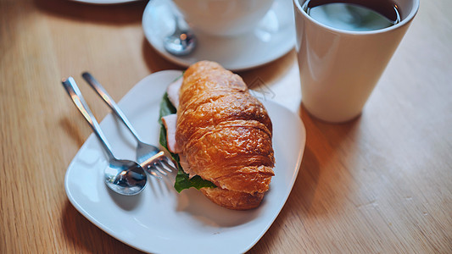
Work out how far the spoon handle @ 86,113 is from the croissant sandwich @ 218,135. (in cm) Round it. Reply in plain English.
The distance is about 14 centimetres.

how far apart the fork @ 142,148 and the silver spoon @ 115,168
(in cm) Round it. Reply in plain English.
About 3 centimetres apart.

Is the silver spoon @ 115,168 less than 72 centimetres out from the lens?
Yep.

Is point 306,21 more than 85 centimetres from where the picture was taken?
Nope.

